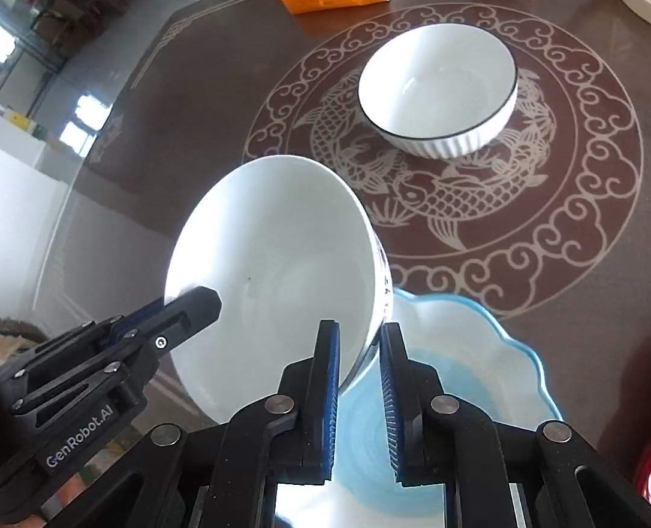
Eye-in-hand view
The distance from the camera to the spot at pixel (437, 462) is 7cm.
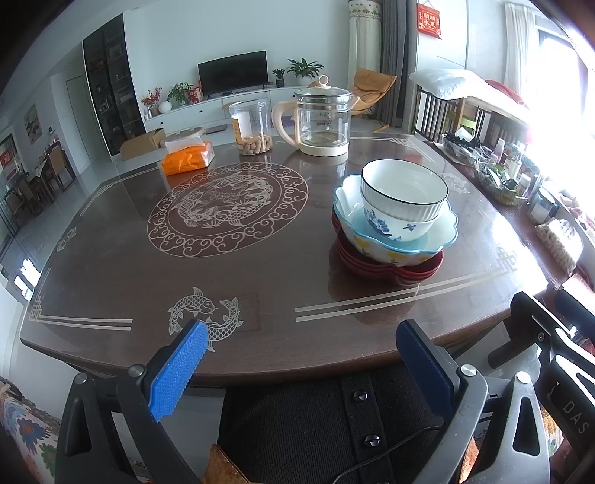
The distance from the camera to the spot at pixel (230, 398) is 25cm.
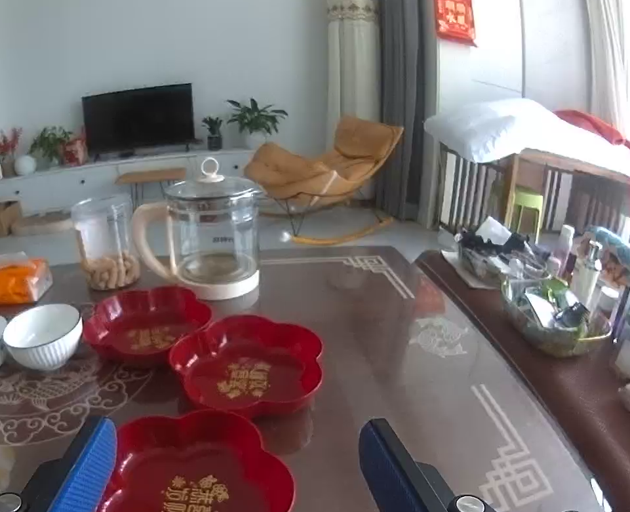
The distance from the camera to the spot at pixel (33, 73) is 242cm.
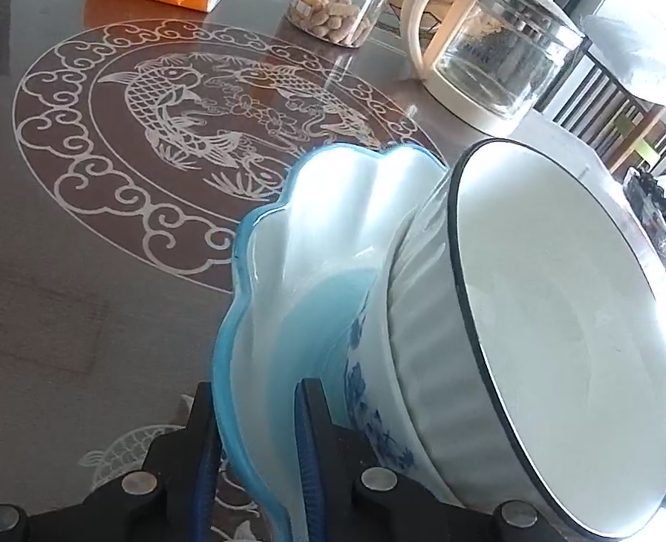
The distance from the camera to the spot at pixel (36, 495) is 13cm.
